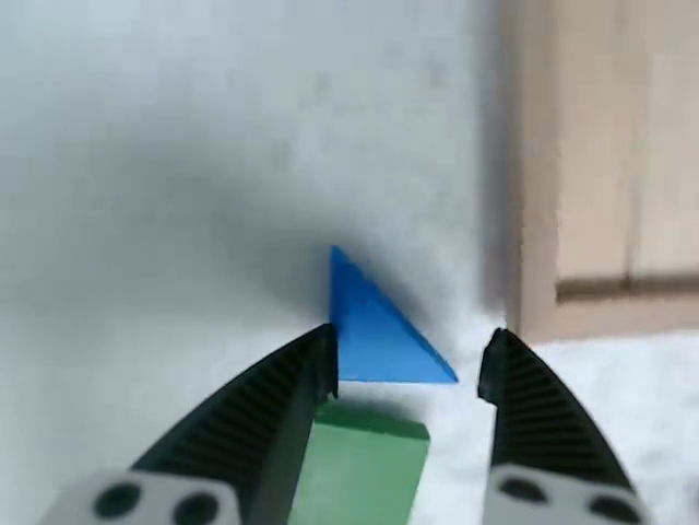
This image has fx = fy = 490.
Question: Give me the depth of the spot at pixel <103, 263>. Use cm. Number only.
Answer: 11.4

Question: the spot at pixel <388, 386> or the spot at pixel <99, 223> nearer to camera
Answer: spot at pixel <99, 223>

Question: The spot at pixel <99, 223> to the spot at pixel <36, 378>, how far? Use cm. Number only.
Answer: 4.2

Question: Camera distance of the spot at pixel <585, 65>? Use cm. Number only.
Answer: 11.6

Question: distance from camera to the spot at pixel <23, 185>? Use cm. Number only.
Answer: 10.7

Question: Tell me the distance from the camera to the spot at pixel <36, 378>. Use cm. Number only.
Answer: 11.9

